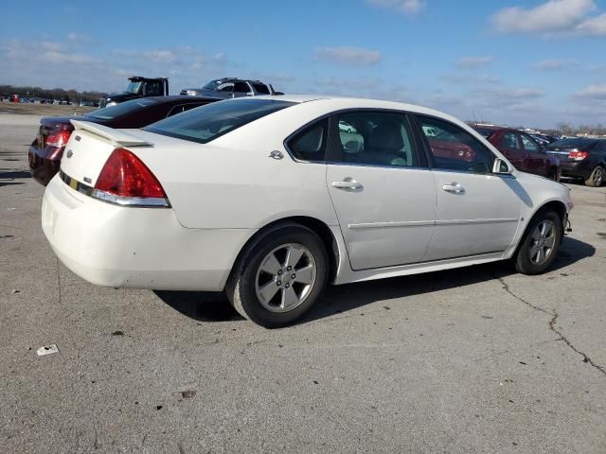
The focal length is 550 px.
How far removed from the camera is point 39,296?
4016 mm

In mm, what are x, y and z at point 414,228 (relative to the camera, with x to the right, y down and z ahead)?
(866, 11, 4312)

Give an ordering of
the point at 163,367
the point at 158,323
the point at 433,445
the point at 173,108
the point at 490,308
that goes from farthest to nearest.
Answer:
the point at 173,108
the point at 490,308
the point at 158,323
the point at 163,367
the point at 433,445

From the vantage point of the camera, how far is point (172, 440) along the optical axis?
2.51 meters

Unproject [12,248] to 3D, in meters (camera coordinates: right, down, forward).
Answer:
(-2.69, 0.20, 5.14)

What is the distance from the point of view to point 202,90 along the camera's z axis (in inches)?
766

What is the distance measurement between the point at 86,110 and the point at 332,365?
1919 inches

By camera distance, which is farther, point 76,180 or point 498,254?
point 498,254

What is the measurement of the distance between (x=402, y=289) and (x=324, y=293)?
2.45 feet

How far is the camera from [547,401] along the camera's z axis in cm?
311

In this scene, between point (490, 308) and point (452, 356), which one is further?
point (490, 308)

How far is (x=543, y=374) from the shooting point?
3.43 metres

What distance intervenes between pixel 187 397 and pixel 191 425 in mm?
247

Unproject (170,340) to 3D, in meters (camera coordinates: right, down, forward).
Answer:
(-0.83, 0.72, 3.48)

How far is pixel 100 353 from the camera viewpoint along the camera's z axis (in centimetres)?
324

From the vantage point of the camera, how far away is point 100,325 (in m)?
3.61

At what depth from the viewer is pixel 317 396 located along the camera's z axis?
9.75ft

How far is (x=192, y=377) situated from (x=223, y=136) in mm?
1512

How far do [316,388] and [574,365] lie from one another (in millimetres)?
1761

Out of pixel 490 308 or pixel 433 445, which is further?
pixel 490 308

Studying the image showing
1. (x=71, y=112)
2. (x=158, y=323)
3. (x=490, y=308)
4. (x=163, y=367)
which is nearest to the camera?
(x=163, y=367)

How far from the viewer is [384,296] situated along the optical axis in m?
4.65

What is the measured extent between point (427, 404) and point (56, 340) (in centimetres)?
222
